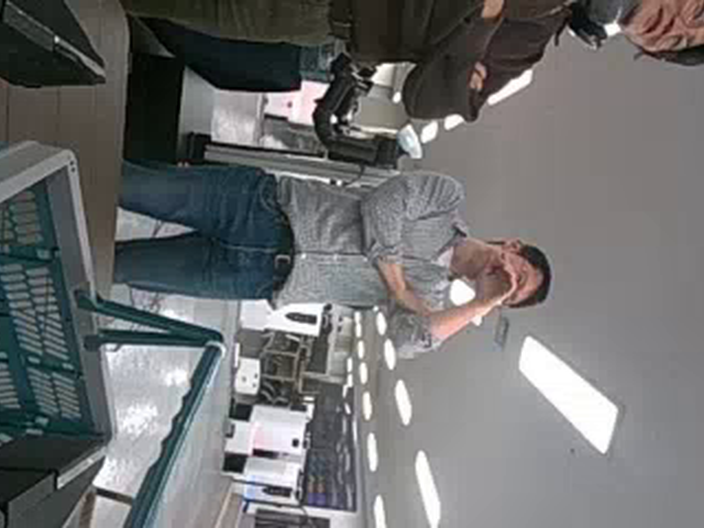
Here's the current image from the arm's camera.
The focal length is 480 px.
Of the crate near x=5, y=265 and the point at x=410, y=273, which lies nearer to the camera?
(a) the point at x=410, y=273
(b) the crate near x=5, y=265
b
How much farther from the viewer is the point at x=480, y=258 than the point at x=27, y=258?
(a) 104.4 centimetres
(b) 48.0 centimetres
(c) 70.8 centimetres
a
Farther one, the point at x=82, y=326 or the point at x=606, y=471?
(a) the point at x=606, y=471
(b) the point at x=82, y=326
a
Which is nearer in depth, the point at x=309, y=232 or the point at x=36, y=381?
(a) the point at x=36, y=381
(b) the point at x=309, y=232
a
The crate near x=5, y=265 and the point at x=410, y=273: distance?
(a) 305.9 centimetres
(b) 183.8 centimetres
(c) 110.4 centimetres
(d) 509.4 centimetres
c
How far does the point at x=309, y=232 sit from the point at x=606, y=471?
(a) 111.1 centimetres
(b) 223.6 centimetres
b
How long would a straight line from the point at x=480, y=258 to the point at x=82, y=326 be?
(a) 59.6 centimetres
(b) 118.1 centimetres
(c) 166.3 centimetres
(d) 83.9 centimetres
b
